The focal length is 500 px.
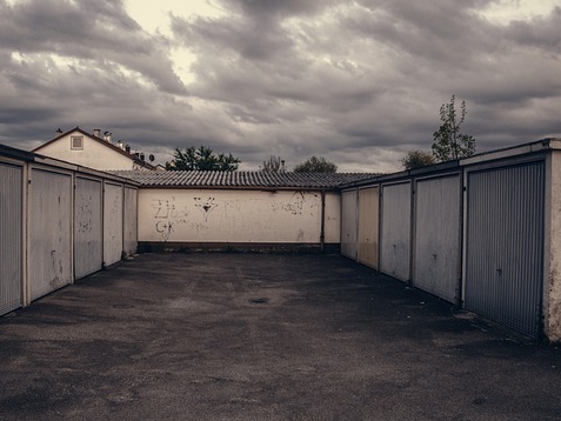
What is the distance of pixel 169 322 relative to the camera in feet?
27.5

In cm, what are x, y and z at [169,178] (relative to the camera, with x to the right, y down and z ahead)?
(-516, -151, 2308)

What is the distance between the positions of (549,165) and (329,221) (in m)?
14.6

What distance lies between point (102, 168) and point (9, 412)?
141ft

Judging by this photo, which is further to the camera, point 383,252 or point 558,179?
point 383,252

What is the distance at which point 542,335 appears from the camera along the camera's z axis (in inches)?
294

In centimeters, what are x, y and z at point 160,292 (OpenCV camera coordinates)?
(-275, 187, 1133)

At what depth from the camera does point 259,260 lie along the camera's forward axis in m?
18.6

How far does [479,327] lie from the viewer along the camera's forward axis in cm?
853

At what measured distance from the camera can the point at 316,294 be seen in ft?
37.7

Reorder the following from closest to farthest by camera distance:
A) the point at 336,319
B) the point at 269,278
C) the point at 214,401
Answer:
the point at 214,401 → the point at 336,319 → the point at 269,278

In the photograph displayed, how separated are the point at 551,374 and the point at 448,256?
475 cm

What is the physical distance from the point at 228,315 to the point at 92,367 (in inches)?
130

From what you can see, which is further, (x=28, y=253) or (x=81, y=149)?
(x=81, y=149)

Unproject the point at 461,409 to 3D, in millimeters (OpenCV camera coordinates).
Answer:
(1773, 1959, 5036)

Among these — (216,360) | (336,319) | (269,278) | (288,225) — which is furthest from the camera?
(288,225)

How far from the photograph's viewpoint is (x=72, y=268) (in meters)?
12.1

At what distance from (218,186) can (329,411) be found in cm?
1711

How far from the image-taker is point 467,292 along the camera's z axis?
9896 mm

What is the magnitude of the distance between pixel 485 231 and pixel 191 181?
1524 cm

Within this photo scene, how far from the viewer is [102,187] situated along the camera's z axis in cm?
1486

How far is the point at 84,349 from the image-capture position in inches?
265

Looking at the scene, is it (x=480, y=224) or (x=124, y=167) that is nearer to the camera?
(x=480, y=224)
